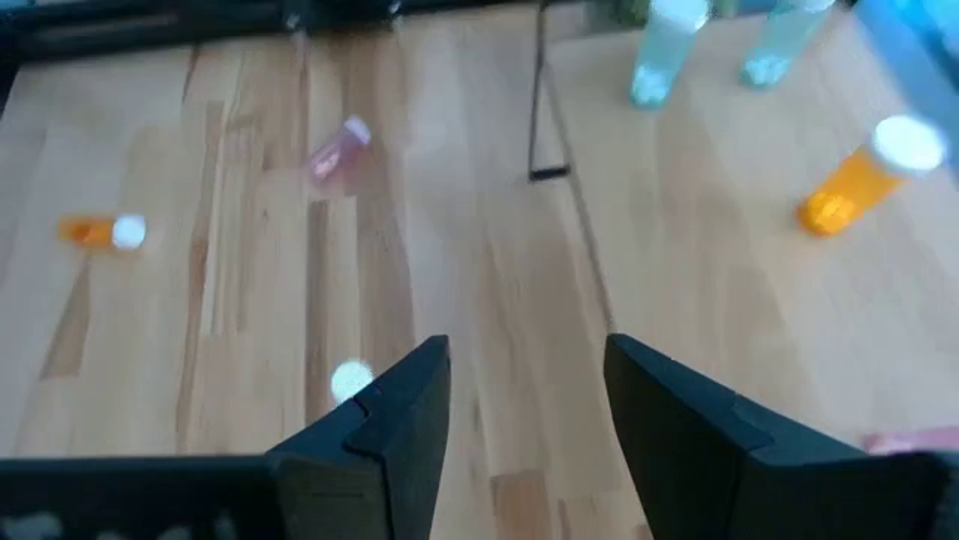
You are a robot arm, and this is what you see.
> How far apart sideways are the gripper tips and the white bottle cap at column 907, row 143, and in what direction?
For the white bottle cap at column 907, row 143: 157 millimetres to the right.
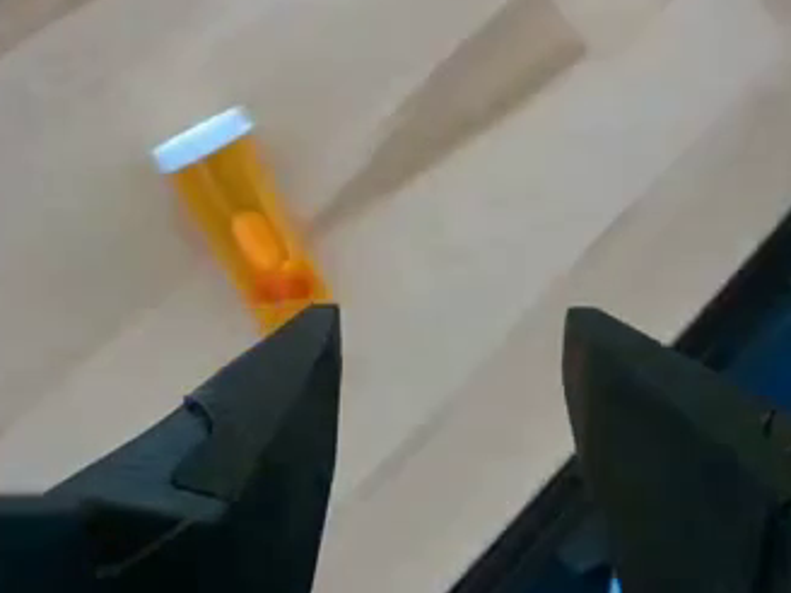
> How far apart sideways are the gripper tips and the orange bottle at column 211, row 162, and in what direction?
For the orange bottle at column 211, row 162: 64 millimetres to the left.
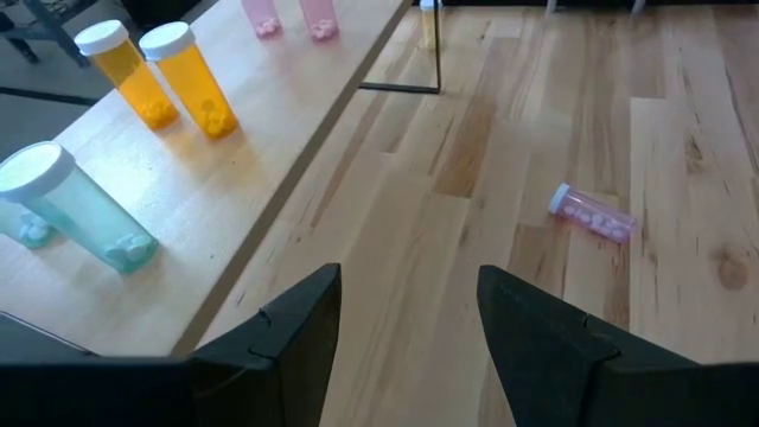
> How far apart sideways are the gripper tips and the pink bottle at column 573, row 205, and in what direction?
For the pink bottle at column 573, row 205: 149 millimetres to the right.
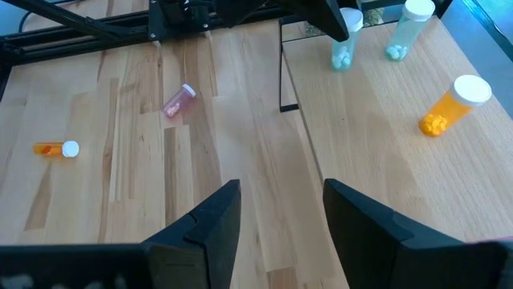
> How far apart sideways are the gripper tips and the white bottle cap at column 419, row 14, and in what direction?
For the white bottle cap at column 419, row 14: 135 millimetres to the right.
